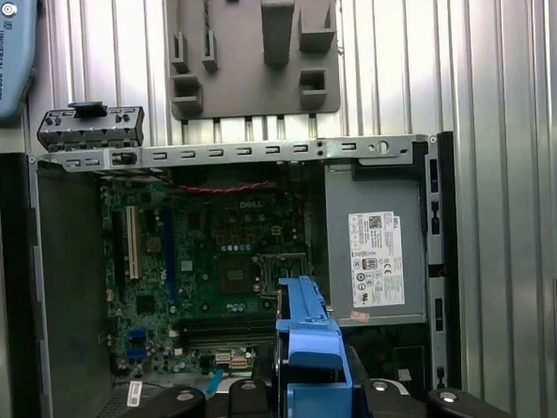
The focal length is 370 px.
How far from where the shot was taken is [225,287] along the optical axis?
1.451ft

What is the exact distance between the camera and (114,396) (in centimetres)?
43.0

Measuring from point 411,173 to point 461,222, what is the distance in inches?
8.00

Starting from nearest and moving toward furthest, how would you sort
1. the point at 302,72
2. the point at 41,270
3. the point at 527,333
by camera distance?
the point at 41,270 → the point at 302,72 → the point at 527,333

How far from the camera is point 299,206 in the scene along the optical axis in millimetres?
443

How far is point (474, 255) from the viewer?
1.505 feet

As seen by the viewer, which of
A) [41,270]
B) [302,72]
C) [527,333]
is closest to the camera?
[41,270]

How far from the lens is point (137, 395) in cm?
38.4

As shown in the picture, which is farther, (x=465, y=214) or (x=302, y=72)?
(x=465, y=214)

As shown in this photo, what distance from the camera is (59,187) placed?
1.113 ft

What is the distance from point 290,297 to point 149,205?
0.981ft

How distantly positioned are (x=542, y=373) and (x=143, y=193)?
0.54m

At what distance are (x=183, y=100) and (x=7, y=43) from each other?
21.5 cm

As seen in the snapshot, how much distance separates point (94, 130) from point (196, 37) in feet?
0.65

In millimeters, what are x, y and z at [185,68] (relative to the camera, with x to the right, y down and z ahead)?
(-111, -168, 447)

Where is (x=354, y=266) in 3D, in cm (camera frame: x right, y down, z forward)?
(6.2, 4.7, 30.4)

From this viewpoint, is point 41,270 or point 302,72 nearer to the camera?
point 41,270

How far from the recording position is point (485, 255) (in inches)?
18.06

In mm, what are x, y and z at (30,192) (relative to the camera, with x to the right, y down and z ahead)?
(-198, -13, 295)

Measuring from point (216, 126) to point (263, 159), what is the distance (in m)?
0.20

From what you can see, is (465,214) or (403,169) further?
(465,214)

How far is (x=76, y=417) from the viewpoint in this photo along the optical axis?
1.127 ft

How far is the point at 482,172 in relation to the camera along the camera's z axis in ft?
1.51
